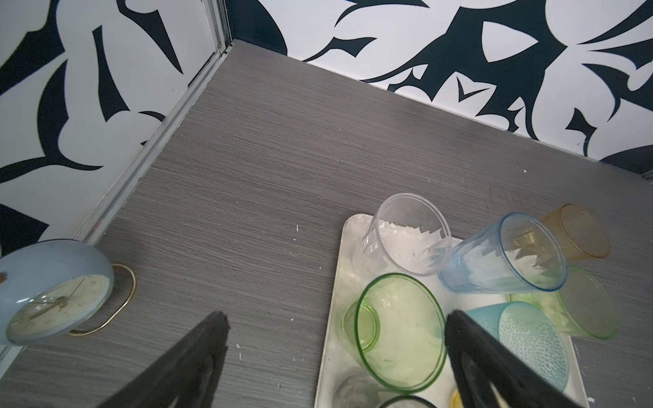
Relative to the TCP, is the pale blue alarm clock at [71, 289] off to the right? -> no
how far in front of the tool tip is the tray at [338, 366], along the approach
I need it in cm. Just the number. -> 10.1
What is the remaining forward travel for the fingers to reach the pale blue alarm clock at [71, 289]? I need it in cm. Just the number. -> 9.4
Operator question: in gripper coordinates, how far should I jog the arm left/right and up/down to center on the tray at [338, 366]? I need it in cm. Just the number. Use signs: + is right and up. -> [0.8, -21.7]
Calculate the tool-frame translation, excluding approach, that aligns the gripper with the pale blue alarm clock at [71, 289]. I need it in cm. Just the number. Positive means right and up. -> [-24.9, -8.4]
